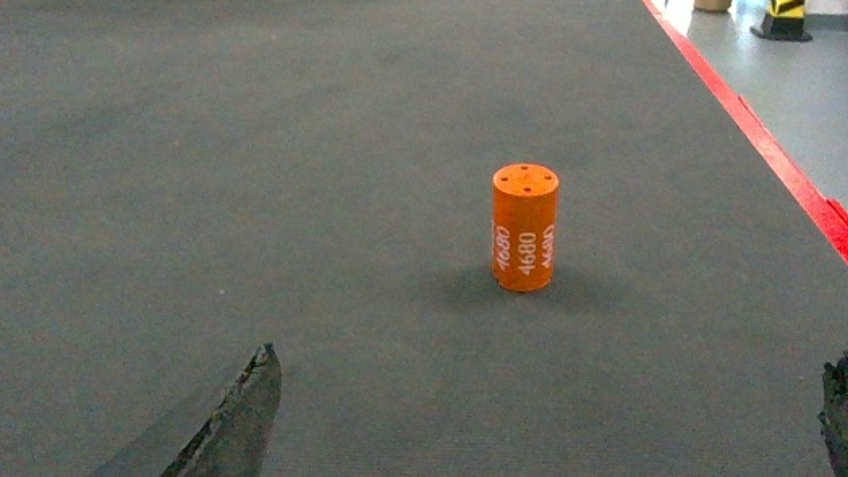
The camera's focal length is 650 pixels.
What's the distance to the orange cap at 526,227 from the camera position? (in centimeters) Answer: 43.2 centimeters.
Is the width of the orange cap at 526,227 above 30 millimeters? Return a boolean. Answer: True
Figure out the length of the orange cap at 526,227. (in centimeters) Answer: 8.9 centimeters.
